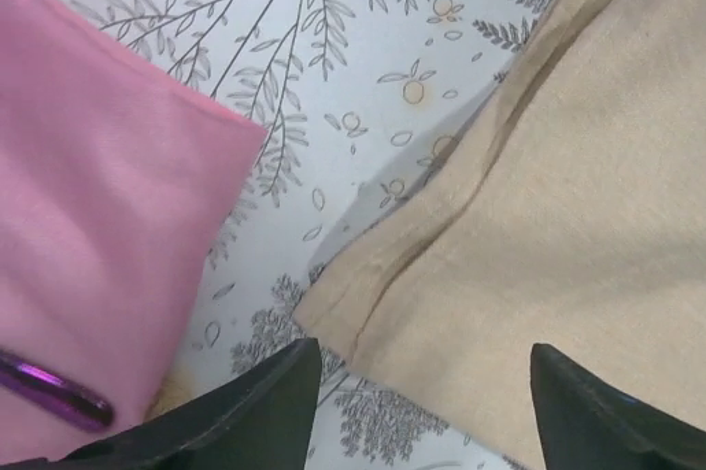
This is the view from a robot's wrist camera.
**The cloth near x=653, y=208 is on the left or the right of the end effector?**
Right.

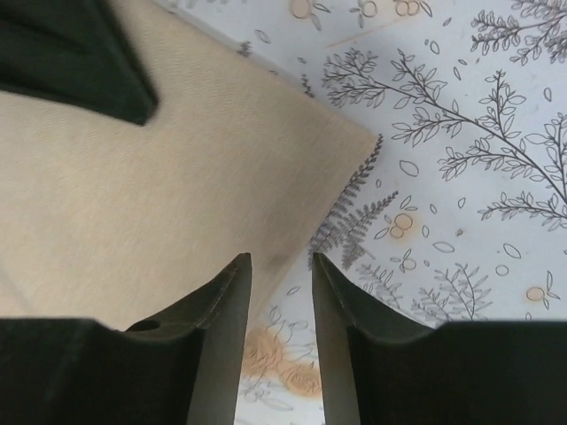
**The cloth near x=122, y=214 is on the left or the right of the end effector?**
Left.

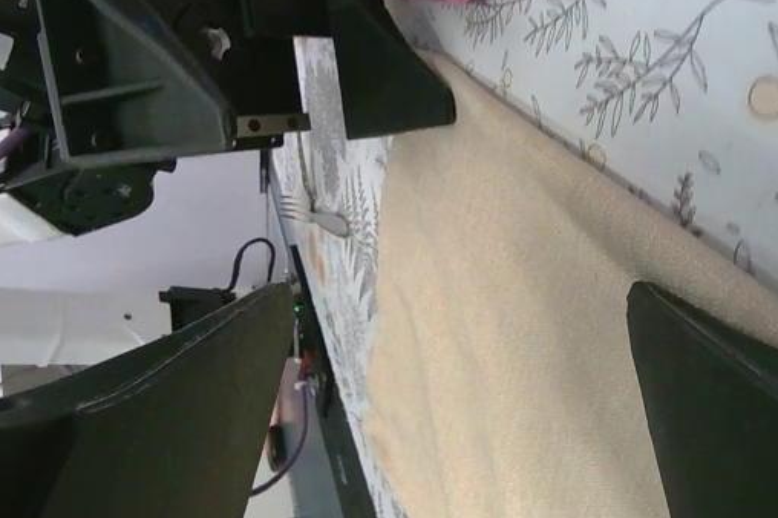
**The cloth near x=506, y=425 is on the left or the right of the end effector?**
Right.

